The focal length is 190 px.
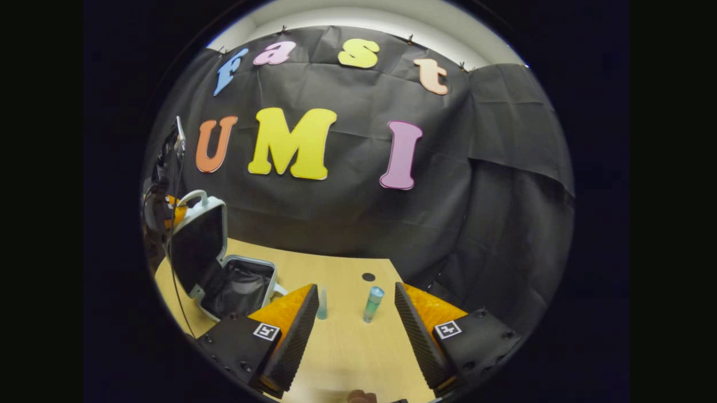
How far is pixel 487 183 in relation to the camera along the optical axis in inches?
31.85

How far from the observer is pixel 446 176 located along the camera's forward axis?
83.9 cm

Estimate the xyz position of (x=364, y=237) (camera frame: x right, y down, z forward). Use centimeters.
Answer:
(2.9, 17.5, 80.9)

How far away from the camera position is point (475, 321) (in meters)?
0.061

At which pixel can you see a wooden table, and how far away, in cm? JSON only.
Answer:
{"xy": [345, 350], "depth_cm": 32.1}

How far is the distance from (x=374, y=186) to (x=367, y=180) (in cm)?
3.9

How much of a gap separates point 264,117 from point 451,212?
101.4 centimetres

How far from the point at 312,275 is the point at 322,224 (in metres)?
0.240

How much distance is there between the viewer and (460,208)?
0.897 m

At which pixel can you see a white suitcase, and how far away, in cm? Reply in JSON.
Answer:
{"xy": [231, 282], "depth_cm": 44.7}

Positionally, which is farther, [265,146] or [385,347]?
[265,146]

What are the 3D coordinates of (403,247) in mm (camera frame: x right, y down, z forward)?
(221, 249, 862)

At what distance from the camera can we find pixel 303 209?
73.1cm

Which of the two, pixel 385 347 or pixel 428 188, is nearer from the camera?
pixel 385 347

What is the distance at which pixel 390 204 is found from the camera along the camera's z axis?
30.96 inches

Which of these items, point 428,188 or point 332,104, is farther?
point 428,188

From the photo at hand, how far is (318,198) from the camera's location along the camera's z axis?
0.722 m

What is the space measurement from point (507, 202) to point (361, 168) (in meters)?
0.722

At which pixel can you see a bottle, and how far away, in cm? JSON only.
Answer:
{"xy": [372, 303], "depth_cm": 39.9}

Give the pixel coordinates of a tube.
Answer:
(322, 302)

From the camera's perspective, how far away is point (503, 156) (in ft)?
2.250

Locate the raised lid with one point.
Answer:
(200, 239)
